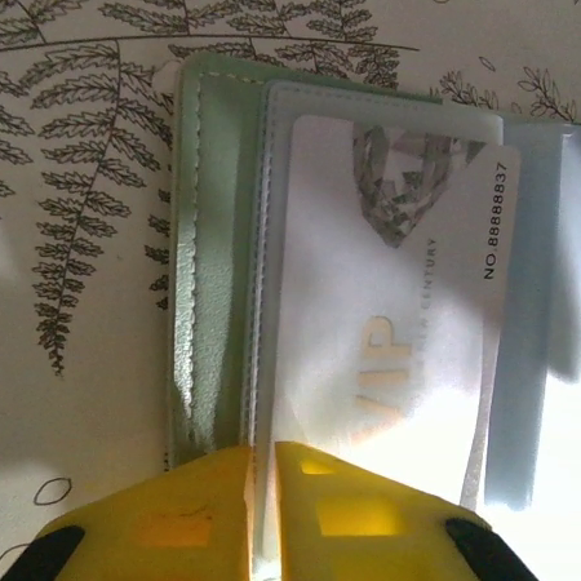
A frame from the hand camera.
Prompt: Guess how far the card holder at pixel x=212, y=297 is from the lens. Use centimeters. Digits only.
Response: 9.0

Prompt: For the card holder at pixel x=212, y=297, what's the left/right correction for the gripper? Use centimeters. Digits only. Positive means right.
Response: -0.9

Prompt: From the wrist camera's point of view, how high or low is the card holder at pixel x=212, y=297 relative to the gripper's aim? Use centimeters. Digits only. Positive means up.
Response: +3.0

